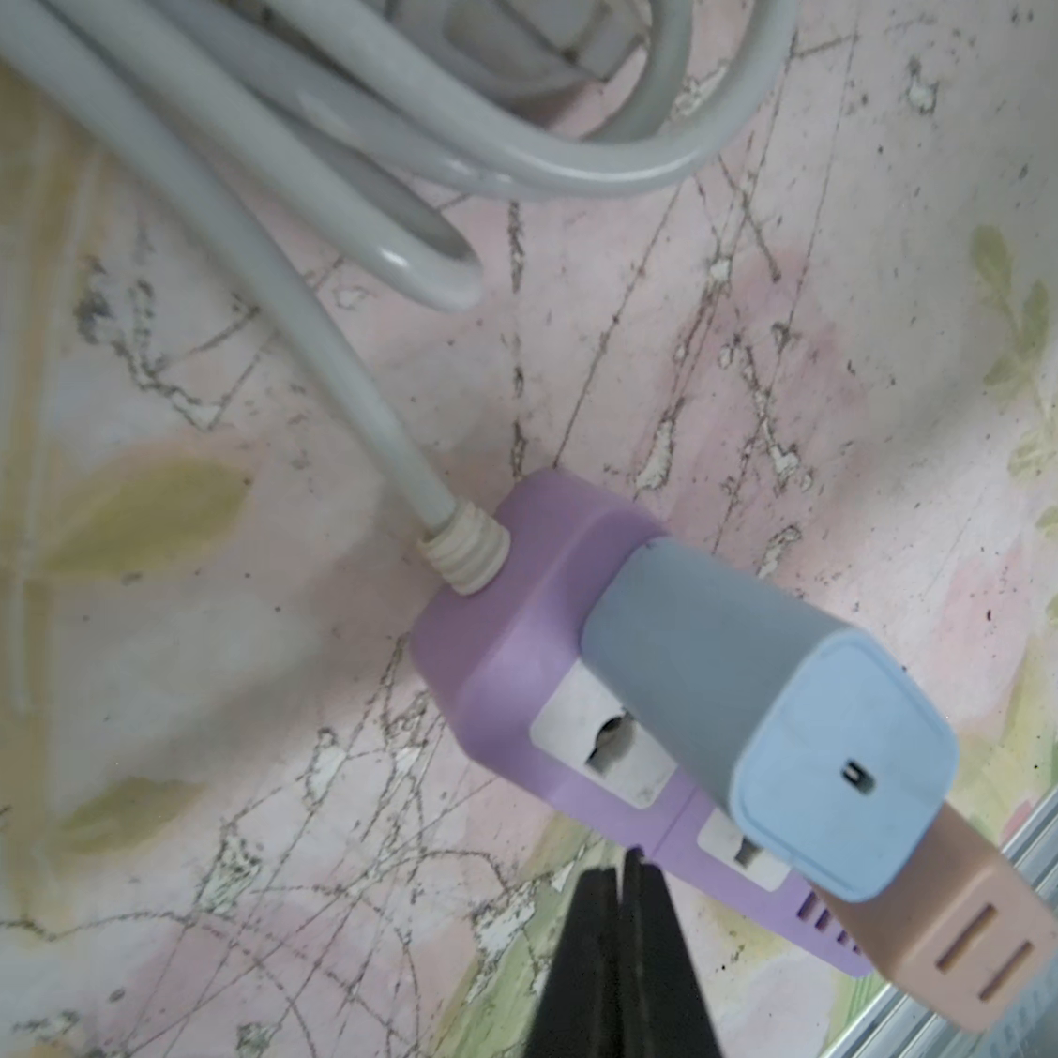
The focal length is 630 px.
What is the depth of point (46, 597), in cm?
9.6
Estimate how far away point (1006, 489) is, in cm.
20.7
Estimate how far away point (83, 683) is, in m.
0.10
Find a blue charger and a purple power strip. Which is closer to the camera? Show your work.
Blue charger: at (777, 701), depth ≈ 8.1 cm
Purple power strip: at (495, 642), depth ≈ 10.2 cm
Depths: 8.1 < 10.2
Closer to the camera: blue charger
